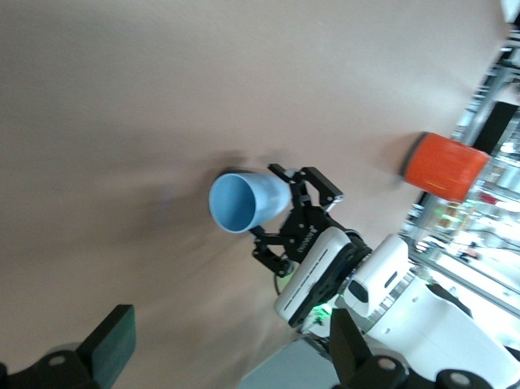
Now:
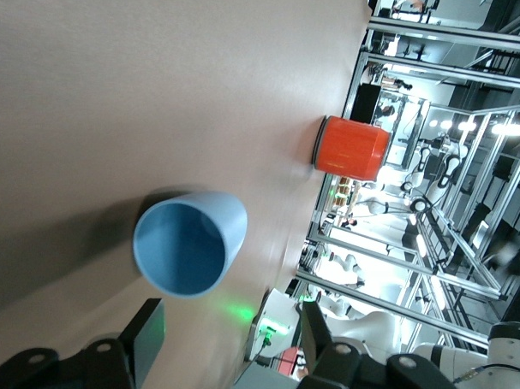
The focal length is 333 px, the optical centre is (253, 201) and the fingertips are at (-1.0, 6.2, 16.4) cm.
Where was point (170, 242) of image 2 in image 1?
[233, 203]
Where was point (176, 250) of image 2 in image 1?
[236, 206]
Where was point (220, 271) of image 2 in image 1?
[250, 221]
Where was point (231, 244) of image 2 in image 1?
[264, 208]
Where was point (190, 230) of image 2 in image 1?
[248, 197]
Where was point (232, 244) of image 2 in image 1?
[266, 208]
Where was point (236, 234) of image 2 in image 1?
[273, 205]
